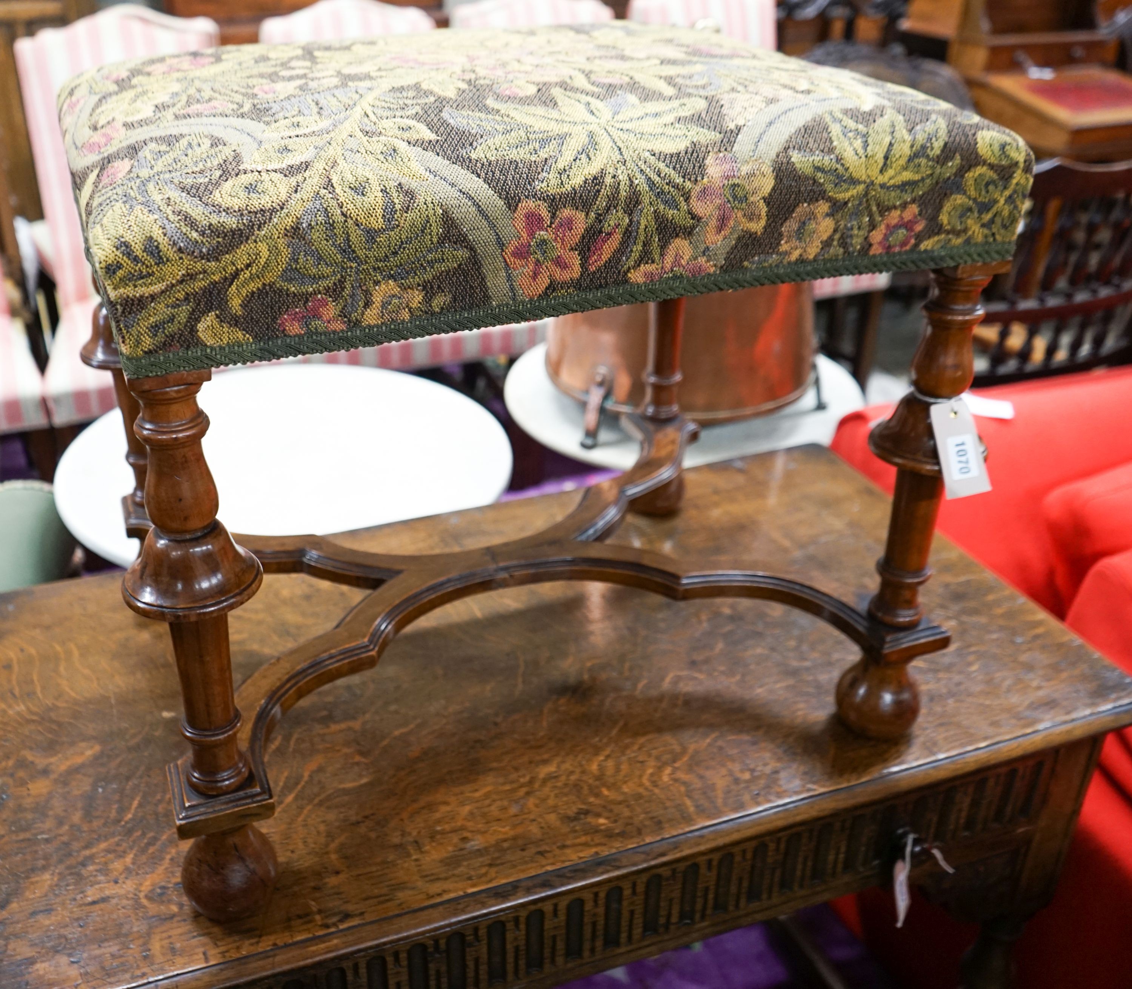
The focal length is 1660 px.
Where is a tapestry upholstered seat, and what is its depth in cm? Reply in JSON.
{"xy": [494, 246], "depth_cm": 104.1}
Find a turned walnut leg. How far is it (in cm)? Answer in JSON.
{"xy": [199, 630], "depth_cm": 106.9}
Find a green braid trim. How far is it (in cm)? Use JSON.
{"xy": [552, 309], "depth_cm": 108.2}
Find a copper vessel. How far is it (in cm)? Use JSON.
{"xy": [714, 353], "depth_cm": 209.1}
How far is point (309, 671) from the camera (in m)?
1.22
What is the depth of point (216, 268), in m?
0.98
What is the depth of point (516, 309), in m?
1.07
